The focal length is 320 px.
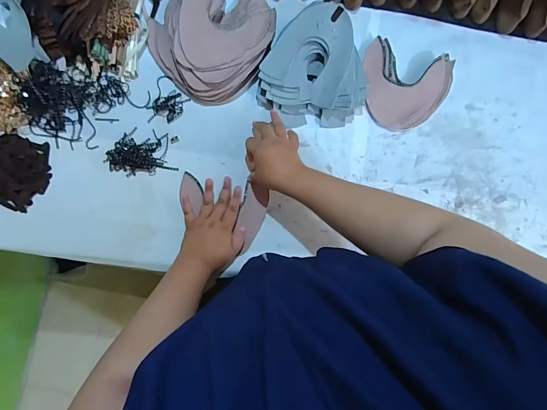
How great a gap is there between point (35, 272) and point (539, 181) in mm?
1583

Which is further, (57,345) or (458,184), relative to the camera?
(57,345)

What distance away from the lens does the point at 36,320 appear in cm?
124.7

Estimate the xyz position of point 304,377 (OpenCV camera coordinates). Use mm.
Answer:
(22, 123, 233)

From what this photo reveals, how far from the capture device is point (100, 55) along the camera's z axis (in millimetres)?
575

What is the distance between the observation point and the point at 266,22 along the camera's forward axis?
2.000ft

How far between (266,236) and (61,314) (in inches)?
45.35

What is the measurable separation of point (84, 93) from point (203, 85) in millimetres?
226

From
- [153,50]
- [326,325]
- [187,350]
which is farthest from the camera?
[153,50]

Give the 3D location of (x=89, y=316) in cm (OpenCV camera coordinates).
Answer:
(-78.0, 47.1, 132.5)

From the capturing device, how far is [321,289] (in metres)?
0.302

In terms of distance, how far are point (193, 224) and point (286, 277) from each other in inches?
10.76

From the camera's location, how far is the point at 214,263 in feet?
1.772

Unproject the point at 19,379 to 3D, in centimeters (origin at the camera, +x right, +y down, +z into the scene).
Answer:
(-97.6, 66.9, 118.8)

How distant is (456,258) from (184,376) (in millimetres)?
249

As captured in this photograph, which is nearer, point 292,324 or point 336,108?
point 292,324

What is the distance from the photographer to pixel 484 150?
68.2 cm

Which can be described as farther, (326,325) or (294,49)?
(294,49)

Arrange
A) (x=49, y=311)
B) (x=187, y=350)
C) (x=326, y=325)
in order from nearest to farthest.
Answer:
(x=326, y=325), (x=187, y=350), (x=49, y=311)

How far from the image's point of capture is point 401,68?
0.669m

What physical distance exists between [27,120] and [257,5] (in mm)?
489

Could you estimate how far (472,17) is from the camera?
68.7 centimetres

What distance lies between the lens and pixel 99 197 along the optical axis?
575 millimetres
